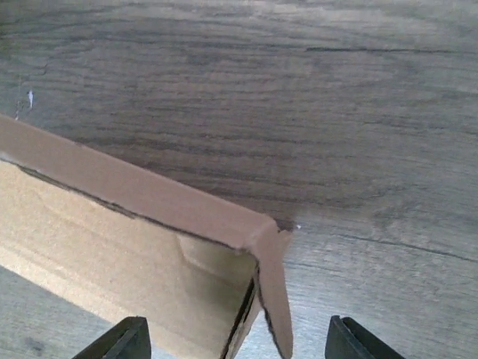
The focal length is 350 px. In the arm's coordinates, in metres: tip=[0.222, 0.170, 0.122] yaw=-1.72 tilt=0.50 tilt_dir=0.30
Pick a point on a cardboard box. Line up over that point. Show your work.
Cardboard box: at (122, 240)
Spot straight below the gripper: (251, 318)
Offset right in the picture ≈ -0.045 m
Offset up in the picture ≈ 0.025 m
Picture right, in the arm's axes = (cos(yaw), sin(yaw)) = (cos(-1.72), sin(-1.72)) = (-0.149, -0.989)
Picture up, in the arm's axes = (-sin(yaw), cos(yaw)) = (0.989, -0.149)
Move = offset right × picture right + offset up × picture up = -0.045 × (-0.149, -0.989) + 0.025 × (0.989, -0.149) = (0.031, 0.041) m
Goal = tip + move = (0.222, 0.170) + (0.031, 0.041) = (0.253, 0.211) m
Length of the move = √(0.031² + 0.041²) = 0.051 m
Lined up to begin with (within 0.02 m)? 0.051 ≥ 0.02, so no
